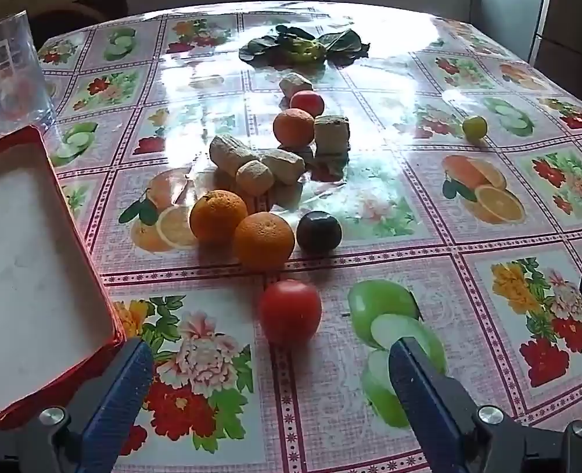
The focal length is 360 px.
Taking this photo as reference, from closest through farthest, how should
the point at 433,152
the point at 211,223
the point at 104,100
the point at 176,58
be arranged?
the point at 211,223 < the point at 433,152 < the point at 104,100 < the point at 176,58

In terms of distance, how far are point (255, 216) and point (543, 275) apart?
0.210 metres

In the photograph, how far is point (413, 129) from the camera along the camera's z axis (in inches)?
13.23

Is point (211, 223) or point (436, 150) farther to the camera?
point (436, 150)

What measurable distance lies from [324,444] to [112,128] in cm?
34.7

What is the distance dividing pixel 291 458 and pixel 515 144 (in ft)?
1.225

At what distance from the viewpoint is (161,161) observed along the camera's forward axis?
28.6 centimetres

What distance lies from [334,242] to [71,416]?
0.565ft

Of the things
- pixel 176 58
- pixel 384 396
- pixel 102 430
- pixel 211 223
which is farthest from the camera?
pixel 176 58

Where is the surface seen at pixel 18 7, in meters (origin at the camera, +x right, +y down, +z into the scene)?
(-1.298, -1.139, 1.085)

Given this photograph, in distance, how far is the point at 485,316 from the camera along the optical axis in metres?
0.192

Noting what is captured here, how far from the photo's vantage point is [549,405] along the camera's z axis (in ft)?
0.488

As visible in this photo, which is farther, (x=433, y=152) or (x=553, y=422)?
(x=433, y=152)

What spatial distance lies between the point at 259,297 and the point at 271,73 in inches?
12.66

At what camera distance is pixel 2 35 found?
0.785 ft

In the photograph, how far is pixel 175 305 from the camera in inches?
7.55

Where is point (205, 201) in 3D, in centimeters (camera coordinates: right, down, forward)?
(-5.1, -2.1, 21.1)

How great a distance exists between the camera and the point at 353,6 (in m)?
0.566

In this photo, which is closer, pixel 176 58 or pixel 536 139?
pixel 536 139

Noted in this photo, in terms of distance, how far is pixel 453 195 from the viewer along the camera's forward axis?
0.880 feet

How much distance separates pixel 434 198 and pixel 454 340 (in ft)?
0.402

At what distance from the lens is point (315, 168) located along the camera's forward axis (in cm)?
28.3

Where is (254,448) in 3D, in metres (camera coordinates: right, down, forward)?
(-0.015, 0.096, 0.140)
